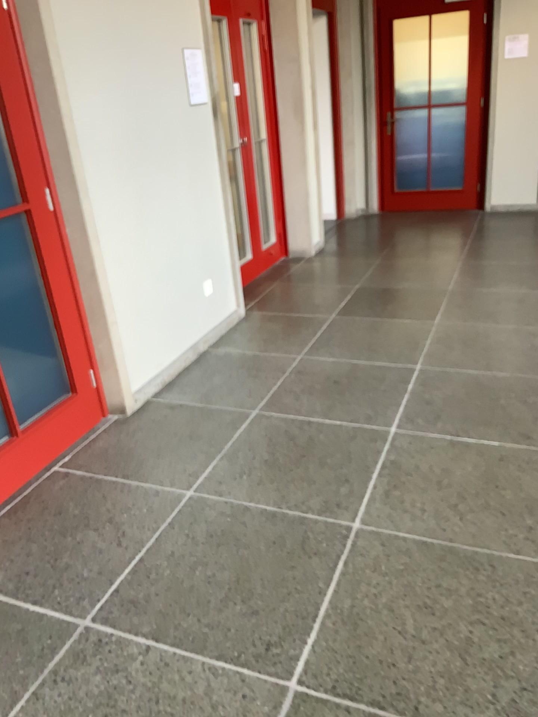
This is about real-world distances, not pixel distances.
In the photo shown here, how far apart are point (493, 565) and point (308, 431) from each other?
1.07 metres

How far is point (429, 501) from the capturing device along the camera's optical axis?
2.29m

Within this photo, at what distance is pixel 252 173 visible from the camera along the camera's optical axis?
16.2 ft

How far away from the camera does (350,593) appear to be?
1.91 metres

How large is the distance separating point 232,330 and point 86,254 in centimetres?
145

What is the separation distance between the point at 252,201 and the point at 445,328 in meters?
2.03

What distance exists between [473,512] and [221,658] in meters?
1.05

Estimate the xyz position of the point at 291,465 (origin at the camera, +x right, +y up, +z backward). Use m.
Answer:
(0.09, -0.47, -2.59)

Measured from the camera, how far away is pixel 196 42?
3545 millimetres

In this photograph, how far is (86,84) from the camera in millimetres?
2693

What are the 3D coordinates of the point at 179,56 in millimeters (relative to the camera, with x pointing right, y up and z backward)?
(-509, 1684, -3371)

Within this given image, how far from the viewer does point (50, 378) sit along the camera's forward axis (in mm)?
2688

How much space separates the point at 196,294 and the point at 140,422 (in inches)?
40.7

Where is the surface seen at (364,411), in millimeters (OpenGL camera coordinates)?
(460, -270, -2939)

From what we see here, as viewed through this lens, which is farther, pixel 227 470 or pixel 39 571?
pixel 227 470

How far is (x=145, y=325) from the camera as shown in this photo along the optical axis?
3.26m

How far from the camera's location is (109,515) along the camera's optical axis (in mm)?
2369

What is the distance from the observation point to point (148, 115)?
124 inches

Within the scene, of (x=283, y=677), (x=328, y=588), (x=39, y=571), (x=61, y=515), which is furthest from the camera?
(x=61, y=515)

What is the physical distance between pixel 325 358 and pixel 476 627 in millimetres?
1967

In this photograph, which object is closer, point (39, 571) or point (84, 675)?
point (84, 675)

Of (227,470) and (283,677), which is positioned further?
(227,470)

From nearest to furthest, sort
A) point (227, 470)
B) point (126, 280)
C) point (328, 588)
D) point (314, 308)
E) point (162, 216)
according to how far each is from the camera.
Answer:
point (328, 588), point (227, 470), point (126, 280), point (162, 216), point (314, 308)
